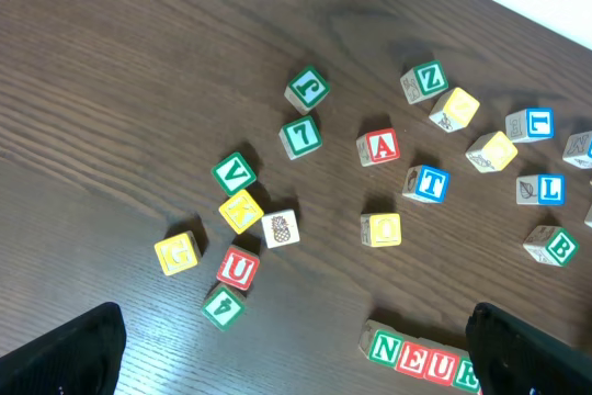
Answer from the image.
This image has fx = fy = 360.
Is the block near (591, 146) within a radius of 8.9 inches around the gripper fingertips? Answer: No.
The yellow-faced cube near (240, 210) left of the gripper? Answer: Yes.
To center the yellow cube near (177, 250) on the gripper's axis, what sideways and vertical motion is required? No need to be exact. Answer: The in-plane displacement from the gripper axis to the yellow cube near (177, 250) amounts to 4 inches to the left and 4 inches down.
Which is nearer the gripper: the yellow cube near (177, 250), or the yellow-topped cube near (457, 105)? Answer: It would be the yellow cube.
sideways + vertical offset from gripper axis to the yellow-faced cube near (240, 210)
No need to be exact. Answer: Shift 2 inches to the left and 3 inches down.
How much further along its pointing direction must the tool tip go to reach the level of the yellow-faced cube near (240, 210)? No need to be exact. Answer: Something like 8 inches.
